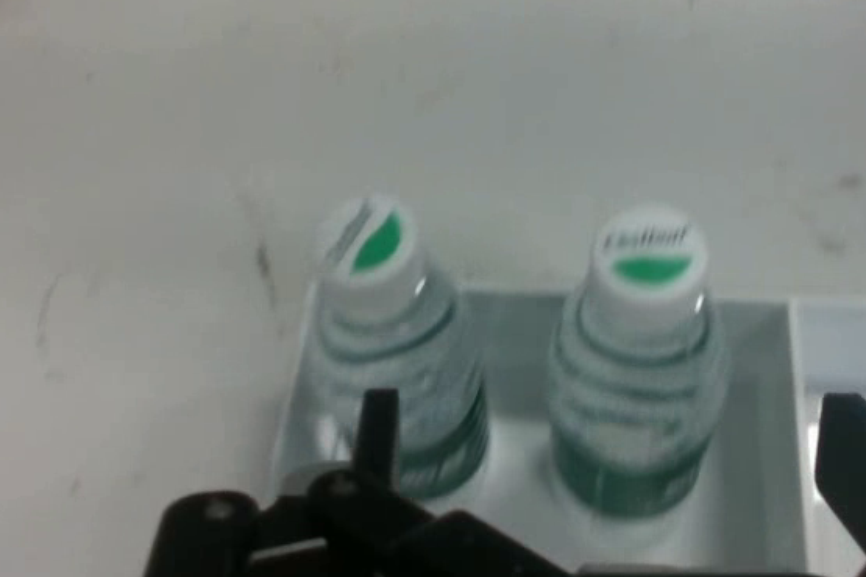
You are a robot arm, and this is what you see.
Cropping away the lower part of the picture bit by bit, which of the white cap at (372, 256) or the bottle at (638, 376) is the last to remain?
the white cap

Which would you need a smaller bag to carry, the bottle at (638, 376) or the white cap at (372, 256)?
the white cap

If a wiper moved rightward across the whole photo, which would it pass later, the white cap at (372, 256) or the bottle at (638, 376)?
the bottle

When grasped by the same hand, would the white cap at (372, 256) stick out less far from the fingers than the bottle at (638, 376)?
yes

